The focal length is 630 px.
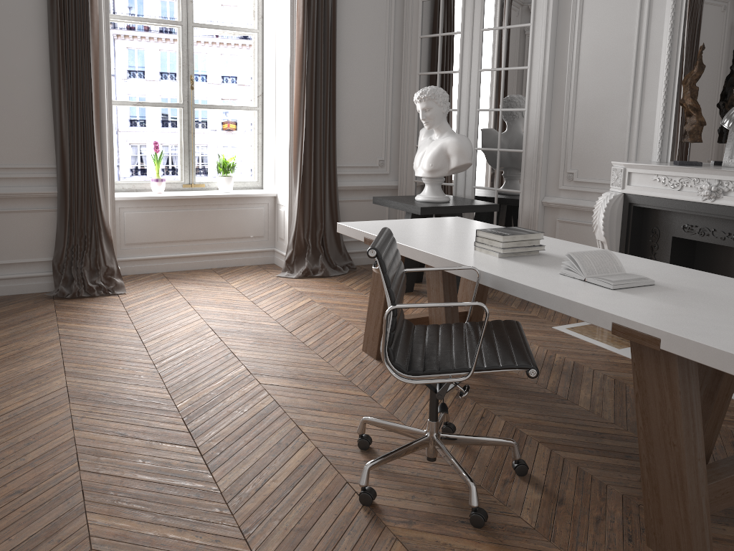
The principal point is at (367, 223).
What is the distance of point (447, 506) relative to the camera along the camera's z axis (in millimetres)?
2248

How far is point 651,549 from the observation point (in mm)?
2040

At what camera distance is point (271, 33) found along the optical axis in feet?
19.5

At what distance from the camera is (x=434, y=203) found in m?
5.01

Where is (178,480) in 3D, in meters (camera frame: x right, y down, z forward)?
(-0.70, 0.96, 2.36)

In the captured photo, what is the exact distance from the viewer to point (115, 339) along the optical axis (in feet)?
12.7

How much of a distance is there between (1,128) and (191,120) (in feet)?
5.45

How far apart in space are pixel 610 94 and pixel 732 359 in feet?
11.0

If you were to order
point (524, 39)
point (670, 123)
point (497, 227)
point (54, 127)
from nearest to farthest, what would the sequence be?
point (497, 227), point (670, 123), point (54, 127), point (524, 39)

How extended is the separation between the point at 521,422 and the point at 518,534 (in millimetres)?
849

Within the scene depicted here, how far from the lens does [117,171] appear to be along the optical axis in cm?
837

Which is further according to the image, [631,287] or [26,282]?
[26,282]

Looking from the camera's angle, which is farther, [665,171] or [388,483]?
[665,171]

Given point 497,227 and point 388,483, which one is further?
point 497,227

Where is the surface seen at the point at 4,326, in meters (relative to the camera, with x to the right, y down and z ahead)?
(-2.33, 0.66, 4.08)

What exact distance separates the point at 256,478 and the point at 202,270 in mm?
3594

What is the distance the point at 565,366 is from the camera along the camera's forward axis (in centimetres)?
363

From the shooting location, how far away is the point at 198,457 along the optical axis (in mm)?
2530

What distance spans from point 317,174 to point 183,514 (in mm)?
3850

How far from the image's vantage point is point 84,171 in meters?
4.87

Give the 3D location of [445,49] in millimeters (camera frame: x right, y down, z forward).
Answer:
(703, -1558, 5674)

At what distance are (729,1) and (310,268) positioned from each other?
370cm

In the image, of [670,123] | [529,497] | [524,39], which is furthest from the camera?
[524,39]
